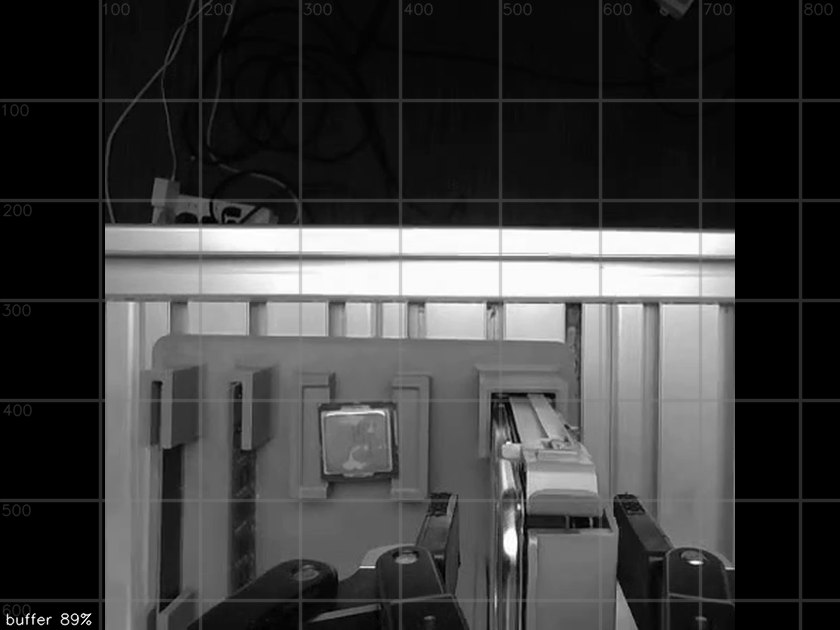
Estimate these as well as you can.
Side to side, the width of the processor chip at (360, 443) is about 3.6cm.
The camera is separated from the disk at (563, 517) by 12.9cm.
